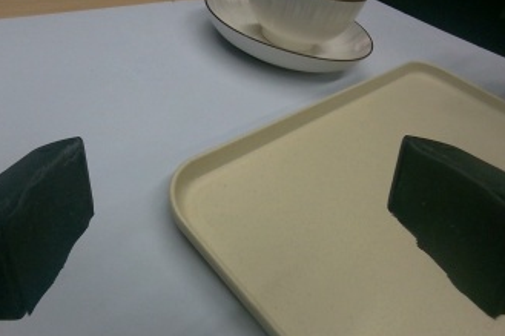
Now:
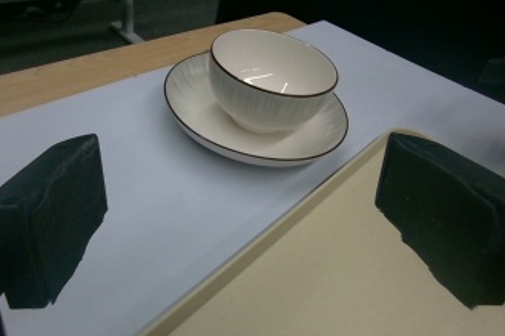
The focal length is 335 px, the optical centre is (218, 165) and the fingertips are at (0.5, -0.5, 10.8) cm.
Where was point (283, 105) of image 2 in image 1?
[318, 7]
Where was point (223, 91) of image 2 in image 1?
[262, 0]
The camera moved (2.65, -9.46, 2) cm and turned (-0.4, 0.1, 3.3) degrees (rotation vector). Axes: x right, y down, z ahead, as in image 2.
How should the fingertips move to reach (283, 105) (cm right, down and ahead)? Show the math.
Same point in image 1: (318, 7)
Lens distortion: small
Without the rotation = (318, 7) rotated by (0.4, -0.1, -3.3) degrees = (308, -1)
Shift in y = -1 - 105 = -106 px
Pixels from centre = -1 - 165 = -166 px
Depth = (focal length · move down - pixels from centre · move ahead) / shift = (335 · (-9.46) - (-166) · 2) / (-106) = (-3169.1 - (-332)) / (-106) = -2837.1 / (-106) = 26.8 cm
Right of the camera = (x - centre x) · depth / focal length = (283 - 218) · 26.8 / 335 = 5.2 cm
Down from the camera = (y - centre y) · depth / focal length = (105 - 165) · 26.8 / 335 = -4.8 cm
From the fingertips = (right, down, depth) - fingertips = (5.2, -4.8, 26.8) - (0.5, -0.5, 10.8) = (4.7, -4.3, 16.0) cm
Is that point where the fingertips would close? no
